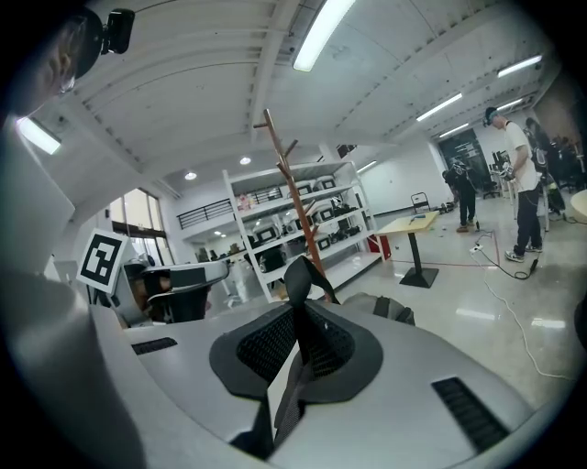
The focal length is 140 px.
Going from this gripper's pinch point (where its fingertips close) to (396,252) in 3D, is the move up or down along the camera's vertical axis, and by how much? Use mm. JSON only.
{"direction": "down", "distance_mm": 306}

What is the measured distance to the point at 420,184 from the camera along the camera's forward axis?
357.1 centimetres

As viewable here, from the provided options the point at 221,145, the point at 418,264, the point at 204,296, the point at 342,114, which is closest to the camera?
the point at 204,296

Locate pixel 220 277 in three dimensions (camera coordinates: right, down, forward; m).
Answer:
(-0.103, 0.056, 0.161)

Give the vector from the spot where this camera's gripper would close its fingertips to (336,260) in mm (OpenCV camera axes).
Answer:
(743, 495, 2636)

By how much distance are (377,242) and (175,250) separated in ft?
25.562

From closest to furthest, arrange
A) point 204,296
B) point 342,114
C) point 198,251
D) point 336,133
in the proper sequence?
point 204,296
point 342,114
point 336,133
point 198,251

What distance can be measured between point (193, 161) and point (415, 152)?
577.0 cm

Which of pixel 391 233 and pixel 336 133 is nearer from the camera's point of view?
pixel 391 233

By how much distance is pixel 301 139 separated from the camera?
2434 mm

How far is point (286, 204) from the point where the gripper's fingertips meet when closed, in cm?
171.9

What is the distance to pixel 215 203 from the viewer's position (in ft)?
20.859

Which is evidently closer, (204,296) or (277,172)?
(204,296)

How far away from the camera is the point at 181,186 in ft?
16.777

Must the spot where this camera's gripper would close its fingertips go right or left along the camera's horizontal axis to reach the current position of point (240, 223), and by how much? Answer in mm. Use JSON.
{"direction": "left", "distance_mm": 634}

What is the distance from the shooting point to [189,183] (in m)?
5.231

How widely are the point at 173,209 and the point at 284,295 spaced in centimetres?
747.4

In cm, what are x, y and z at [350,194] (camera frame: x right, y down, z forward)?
(96.8, -74.8, 250.2)

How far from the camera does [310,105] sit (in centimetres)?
182.5

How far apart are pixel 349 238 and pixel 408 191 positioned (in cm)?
394.5

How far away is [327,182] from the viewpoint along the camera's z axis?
6.605 ft

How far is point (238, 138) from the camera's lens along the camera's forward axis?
6.436 ft

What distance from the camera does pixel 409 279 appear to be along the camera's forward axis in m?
1.424

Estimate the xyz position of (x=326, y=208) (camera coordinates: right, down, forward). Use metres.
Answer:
(0.394, -0.384, 2.048)

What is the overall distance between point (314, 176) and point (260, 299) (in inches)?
89.14

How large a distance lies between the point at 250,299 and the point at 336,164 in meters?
2.596

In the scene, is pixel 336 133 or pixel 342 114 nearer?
pixel 342 114
